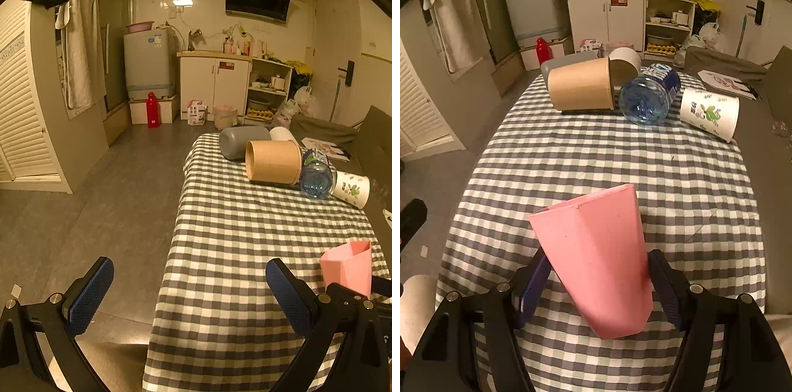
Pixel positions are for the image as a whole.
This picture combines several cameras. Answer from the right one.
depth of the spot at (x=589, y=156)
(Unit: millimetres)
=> ~223 millimetres
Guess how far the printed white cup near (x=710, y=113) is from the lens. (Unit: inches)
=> ~7.7 inches
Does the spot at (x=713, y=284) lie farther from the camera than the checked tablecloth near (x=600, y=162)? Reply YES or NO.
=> NO
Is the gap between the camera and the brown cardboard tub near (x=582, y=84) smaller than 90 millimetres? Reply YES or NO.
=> NO
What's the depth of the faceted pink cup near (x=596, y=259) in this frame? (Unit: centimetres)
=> ~8.3 centimetres
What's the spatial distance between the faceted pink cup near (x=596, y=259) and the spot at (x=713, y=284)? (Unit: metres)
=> ~0.135 metres
